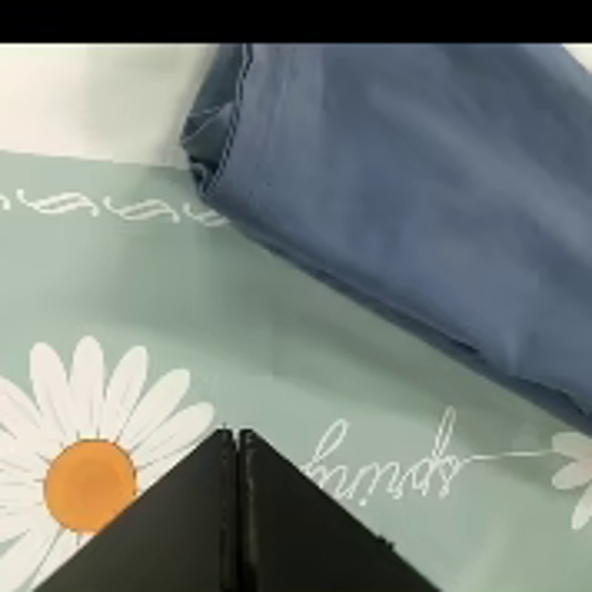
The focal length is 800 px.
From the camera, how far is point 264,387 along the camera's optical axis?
35.3 centimetres

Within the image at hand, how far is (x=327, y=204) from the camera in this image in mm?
341

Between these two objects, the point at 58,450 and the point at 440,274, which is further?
the point at 440,274

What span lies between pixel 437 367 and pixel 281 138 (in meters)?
0.145

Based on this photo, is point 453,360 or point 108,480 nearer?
point 108,480

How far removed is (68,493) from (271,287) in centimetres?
12.4

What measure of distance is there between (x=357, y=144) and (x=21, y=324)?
0.160 m

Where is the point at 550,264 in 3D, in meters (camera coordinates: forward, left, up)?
(0.395, -0.123, 0.015)

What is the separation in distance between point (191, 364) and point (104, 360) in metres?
0.038

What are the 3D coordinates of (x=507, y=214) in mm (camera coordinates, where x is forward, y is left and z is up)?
(385, -99, 38)

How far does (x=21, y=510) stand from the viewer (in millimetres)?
298

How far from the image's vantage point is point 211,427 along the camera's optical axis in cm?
33.9

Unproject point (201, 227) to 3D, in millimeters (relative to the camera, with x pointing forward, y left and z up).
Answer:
(343, 41, 29)

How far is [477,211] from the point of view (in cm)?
37.8

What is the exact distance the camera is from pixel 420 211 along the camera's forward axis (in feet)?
1.193

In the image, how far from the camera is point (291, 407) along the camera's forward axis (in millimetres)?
359

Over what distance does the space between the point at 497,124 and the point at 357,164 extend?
8.0cm

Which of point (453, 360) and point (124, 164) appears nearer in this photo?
point (124, 164)

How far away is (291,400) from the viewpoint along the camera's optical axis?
35.9cm

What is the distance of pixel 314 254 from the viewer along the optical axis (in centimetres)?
34.4

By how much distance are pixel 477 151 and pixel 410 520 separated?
0.586 ft
